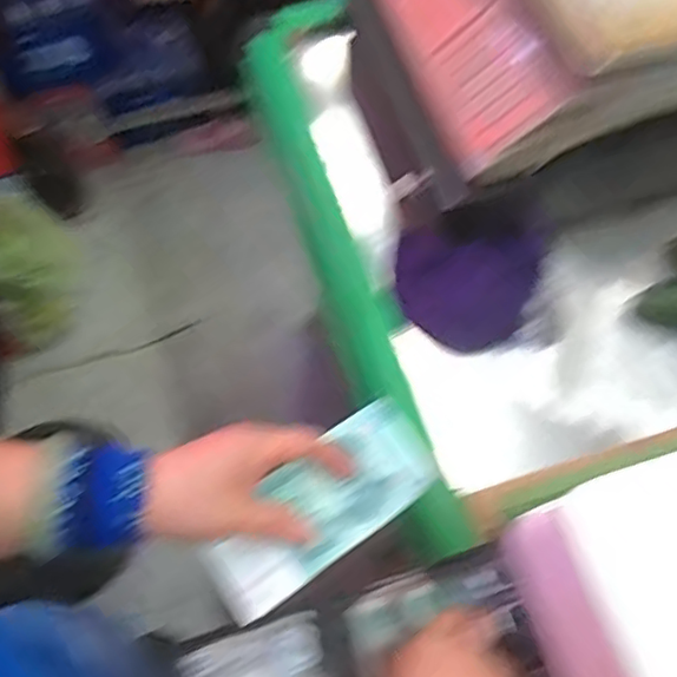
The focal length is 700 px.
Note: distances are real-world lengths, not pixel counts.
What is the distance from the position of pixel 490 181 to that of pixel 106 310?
4.244ft

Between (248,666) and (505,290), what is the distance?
41.9 cm

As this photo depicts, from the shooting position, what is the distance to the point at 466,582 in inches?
19.34

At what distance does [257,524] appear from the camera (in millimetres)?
413

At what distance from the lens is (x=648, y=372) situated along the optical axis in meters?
0.719

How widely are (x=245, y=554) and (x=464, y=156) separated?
40.0 cm

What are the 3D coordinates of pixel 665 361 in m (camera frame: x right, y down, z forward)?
(0.335, 0.024, 0.715)

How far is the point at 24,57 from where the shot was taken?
1.512 meters

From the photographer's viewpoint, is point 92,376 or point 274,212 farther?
point 274,212

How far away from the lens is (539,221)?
724mm

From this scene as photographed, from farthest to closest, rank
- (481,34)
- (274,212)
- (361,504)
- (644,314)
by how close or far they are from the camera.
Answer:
(274,212), (644,314), (481,34), (361,504)

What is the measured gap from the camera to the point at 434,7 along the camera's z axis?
0.682 m

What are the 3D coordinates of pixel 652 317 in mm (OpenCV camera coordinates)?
(319, -21, 709)

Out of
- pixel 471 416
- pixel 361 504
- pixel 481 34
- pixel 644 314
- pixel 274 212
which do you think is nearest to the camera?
pixel 361 504

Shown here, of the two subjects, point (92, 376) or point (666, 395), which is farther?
point (92, 376)

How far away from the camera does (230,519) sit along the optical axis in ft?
1.332

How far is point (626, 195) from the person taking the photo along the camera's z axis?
2.385 feet

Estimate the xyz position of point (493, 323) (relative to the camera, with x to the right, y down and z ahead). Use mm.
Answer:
(152, -14, 685)

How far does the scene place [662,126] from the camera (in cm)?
65.8

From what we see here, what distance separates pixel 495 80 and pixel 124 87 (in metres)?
1.331

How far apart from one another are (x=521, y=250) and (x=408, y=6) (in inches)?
10.76

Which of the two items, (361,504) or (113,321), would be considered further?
(113,321)

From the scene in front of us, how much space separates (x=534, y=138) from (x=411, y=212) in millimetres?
154
